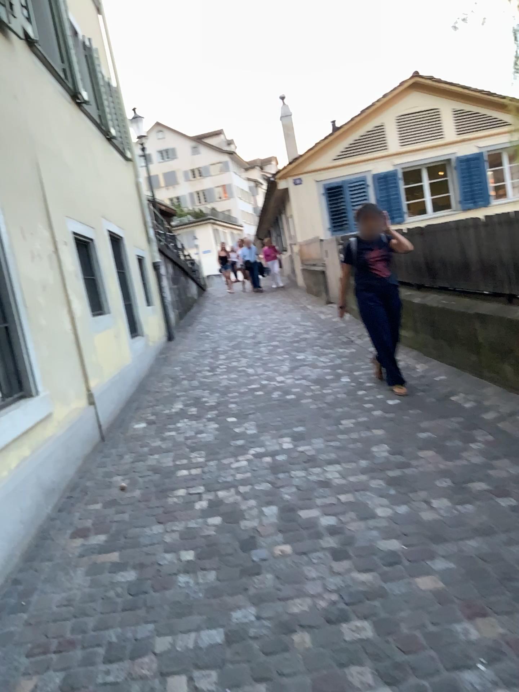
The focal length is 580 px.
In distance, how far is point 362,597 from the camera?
2180 millimetres

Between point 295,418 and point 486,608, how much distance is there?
2.52 metres

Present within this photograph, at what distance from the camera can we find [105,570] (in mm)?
2621

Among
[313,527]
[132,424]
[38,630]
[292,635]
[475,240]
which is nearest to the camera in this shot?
[292,635]

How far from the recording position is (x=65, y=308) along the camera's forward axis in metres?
4.55

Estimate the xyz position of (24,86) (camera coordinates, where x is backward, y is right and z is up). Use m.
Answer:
(-4.48, -1.81, 1.95)

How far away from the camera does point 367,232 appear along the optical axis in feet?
15.4

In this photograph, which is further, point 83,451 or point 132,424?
point 132,424

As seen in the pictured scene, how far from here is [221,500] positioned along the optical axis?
3.19 meters

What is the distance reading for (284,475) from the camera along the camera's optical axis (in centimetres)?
341

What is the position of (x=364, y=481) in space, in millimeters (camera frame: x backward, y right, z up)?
(-3172, 586, -784)

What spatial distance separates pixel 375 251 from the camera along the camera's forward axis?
189 inches

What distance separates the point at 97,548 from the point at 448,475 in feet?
6.07

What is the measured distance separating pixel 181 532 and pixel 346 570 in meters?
0.90

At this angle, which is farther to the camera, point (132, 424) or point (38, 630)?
point (132, 424)

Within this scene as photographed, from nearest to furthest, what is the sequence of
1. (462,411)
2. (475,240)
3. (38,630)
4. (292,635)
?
1. (292,635)
2. (38,630)
3. (462,411)
4. (475,240)

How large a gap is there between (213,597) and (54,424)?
1.96m

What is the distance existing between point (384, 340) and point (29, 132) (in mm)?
3282

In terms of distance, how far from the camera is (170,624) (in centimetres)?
218

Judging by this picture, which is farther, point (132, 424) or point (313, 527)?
point (132, 424)

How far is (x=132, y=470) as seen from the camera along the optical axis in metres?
3.82

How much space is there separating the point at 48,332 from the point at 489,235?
3.30 meters

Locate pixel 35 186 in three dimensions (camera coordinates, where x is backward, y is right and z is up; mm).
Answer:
(-4371, -1688, 1149)
